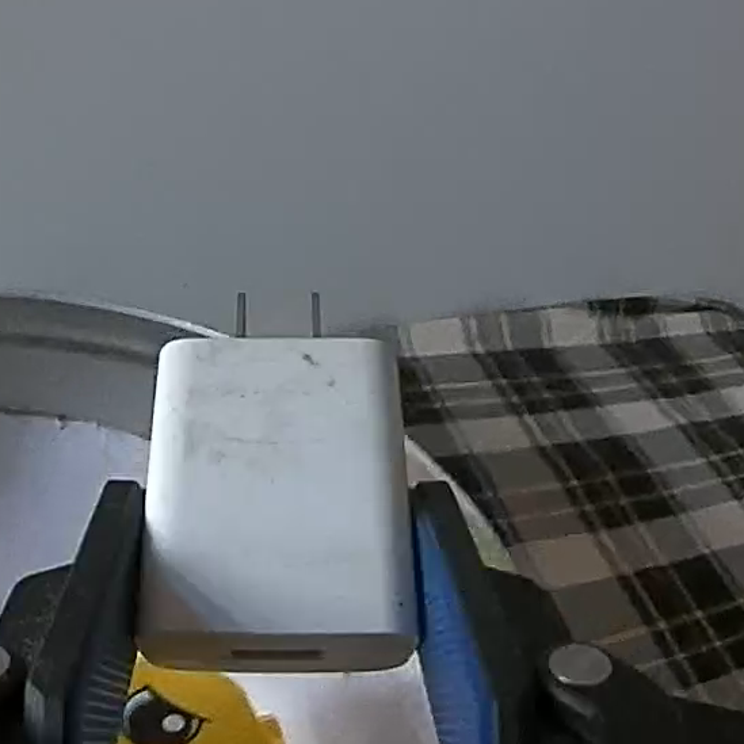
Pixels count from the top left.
Seen from the camera, the white charger lies at a depth of 10.2 cm.
From the image, the width of the white charger is estimated at 3.4 cm.
